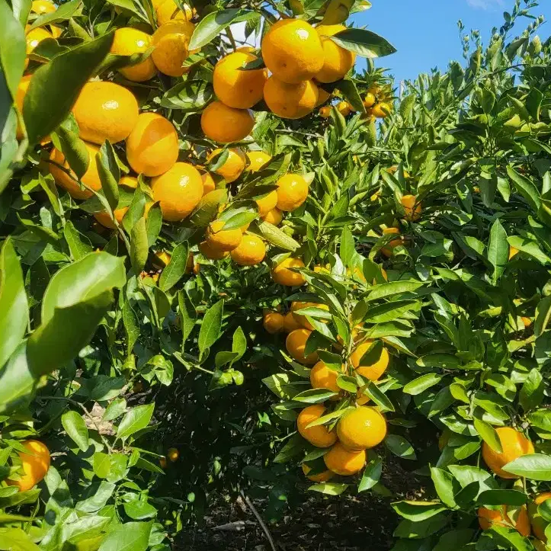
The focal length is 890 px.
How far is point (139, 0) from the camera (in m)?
0.96
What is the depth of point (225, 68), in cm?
94.7
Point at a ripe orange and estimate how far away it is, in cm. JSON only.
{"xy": [105, 112], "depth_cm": 88.9}
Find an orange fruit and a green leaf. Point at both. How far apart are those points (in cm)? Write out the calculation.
Orange fruit: pixel (152, 145), depth ≈ 92.6 cm
Green leaf: pixel (7, 313), depth ≈ 58.2 cm
Gap in the image plane ≈ 14.4 cm
Depth gap = 92.6 − 58.2 = 34.4 cm
Distance = √(gap in the image plane² + depth gap²) = √(14.4² + 34.4²) = 37.3 cm
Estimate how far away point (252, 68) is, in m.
0.93
